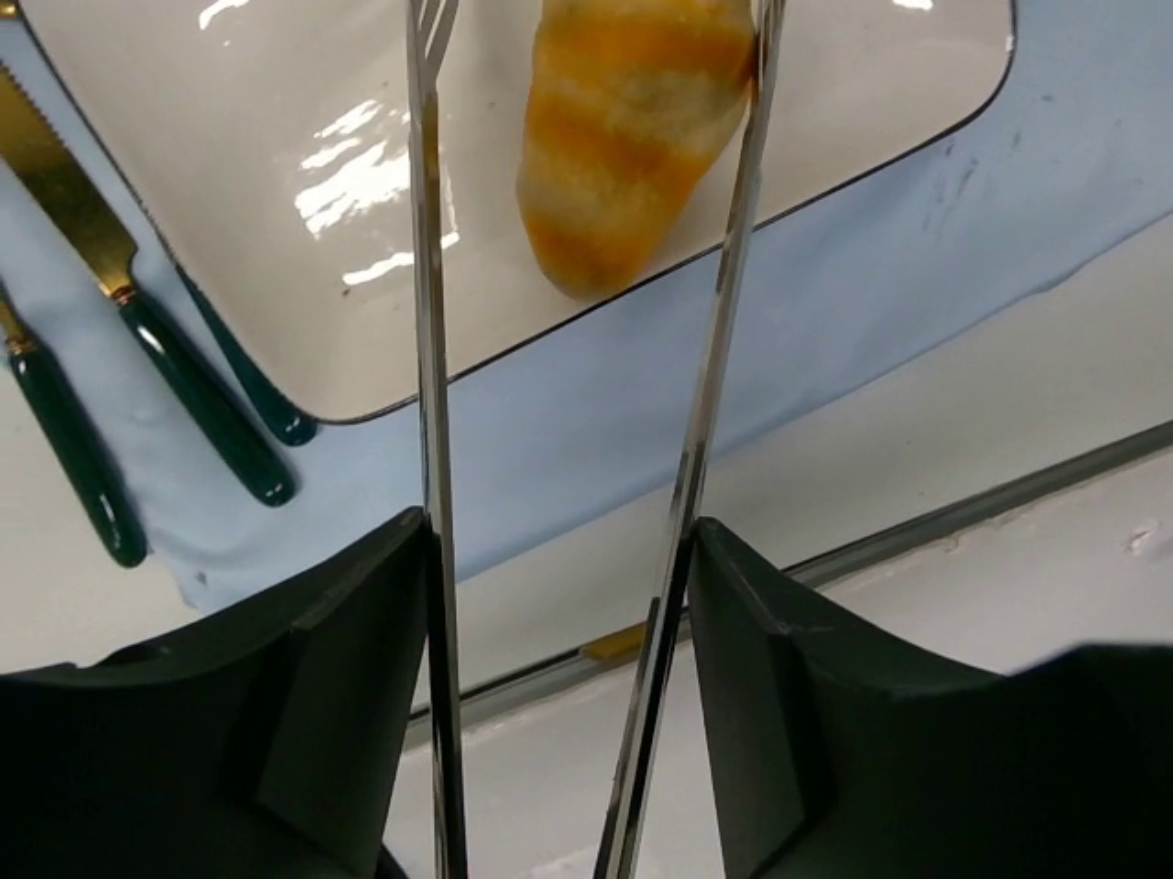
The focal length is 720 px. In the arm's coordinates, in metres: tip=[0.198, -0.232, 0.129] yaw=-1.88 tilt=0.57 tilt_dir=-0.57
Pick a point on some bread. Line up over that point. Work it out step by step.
Bread: at (624, 138)
Where the gripper would land: (519, 390)
Error right in the picture ≈ 0.026 m
Error up in the picture ≈ 0.080 m
Picture right, in the arm's axes = (cos(yaw), sin(yaw)) = (cos(-1.88), sin(-1.88)) = (-0.304, -0.953)
Picture up, in the arm's axes = (-sin(yaw), cos(yaw)) = (0.953, -0.304)
Move = error right × picture right + error up × picture up = 0.026 × (-0.304, -0.953) + 0.080 × (0.953, -0.304) = (0.068, -0.049) m
Goal = tip + move = (0.198, -0.232) + (0.068, -0.049) = (0.266, -0.281) m
Length of the move = √(0.068² + (-0.049)²) = 0.084 m
Lined up to begin with (within 0.02 m)? 0.084 ≥ 0.02, so no
